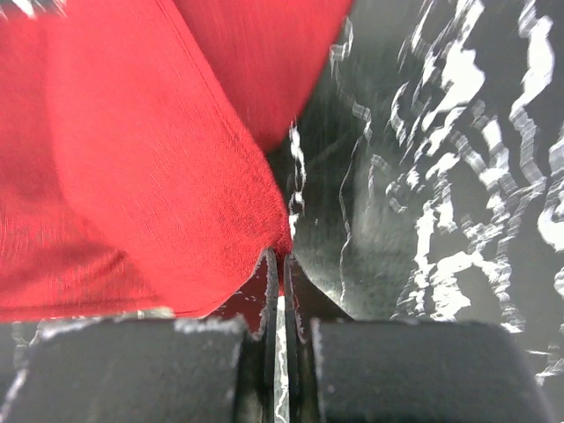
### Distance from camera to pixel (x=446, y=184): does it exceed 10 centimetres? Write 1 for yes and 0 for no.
1

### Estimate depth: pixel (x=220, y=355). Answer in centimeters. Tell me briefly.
Roughly 4.5 centimetres.

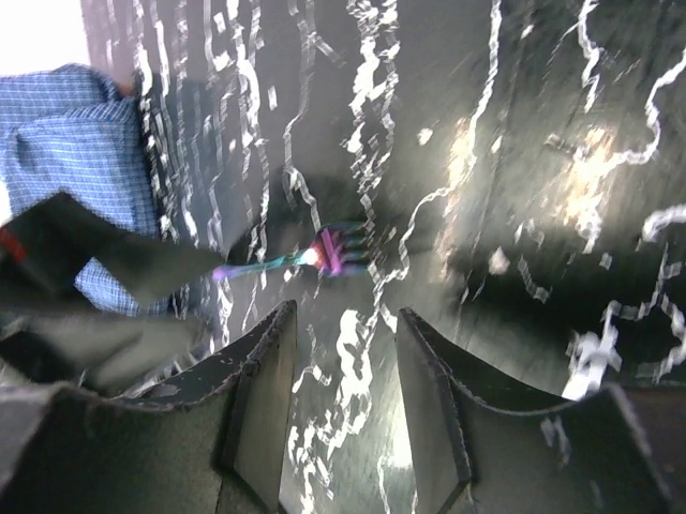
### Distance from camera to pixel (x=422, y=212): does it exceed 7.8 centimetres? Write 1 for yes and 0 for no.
1

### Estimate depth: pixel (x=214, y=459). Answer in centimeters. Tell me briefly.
Roughly 6.4 centimetres.

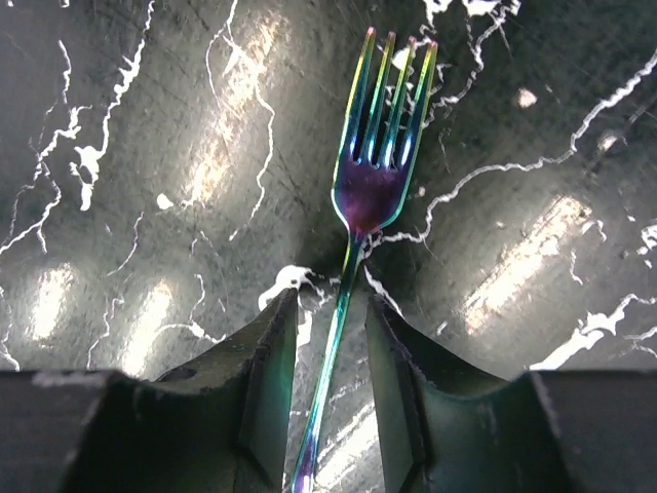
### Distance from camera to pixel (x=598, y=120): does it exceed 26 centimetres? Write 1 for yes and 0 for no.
0

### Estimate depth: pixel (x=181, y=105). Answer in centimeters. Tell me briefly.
Roughly 13.3 centimetres.

